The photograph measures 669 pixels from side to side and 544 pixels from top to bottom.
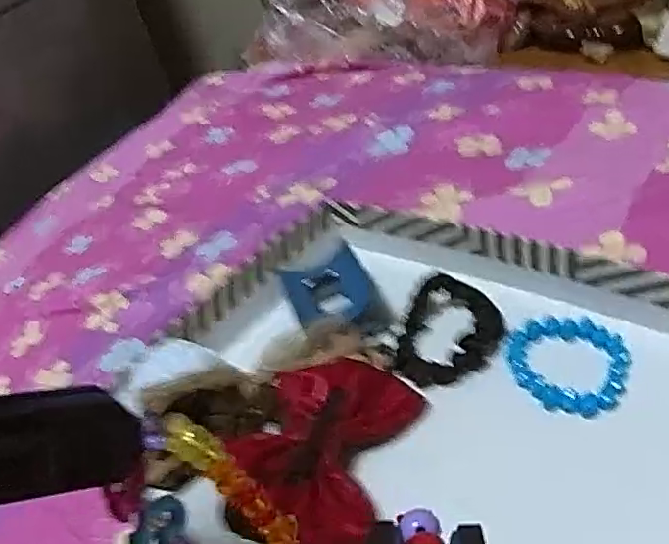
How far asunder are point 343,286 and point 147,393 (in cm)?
12.6

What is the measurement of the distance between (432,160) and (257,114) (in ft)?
1.068

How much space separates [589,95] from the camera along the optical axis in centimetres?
55.4

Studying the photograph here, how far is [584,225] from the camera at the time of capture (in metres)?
0.362

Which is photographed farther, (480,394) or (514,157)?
(514,157)

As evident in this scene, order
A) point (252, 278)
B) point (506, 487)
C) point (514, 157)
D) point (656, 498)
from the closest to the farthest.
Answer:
point (656, 498) < point (506, 487) < point (252, 278) < point (514, 157)

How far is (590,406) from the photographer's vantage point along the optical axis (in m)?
0.247

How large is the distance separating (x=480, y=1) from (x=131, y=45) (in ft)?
3.097

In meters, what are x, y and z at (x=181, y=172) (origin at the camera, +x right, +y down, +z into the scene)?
(-0.178, -0.120, 0.680)

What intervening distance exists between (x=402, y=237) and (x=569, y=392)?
15.9 cm

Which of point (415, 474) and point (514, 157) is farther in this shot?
point (514, 157)

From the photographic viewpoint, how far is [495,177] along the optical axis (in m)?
0.456

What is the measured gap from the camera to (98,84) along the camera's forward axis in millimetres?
1359

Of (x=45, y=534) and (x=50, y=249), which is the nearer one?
(x=45, y=534)

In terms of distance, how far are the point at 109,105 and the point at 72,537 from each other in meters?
1.307

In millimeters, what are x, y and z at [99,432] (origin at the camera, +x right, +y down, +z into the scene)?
(-51, 32, 117)

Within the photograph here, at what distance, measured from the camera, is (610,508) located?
209 millimetres

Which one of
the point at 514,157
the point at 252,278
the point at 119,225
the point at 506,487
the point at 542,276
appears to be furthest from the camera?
the point at 119,225

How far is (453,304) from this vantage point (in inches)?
13.33

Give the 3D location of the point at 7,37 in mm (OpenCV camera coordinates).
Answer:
(-746, -560, 1148)

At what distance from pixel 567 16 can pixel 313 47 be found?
0.374 m

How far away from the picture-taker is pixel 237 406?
0.286 metres

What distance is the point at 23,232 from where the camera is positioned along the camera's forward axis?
737 millimetres
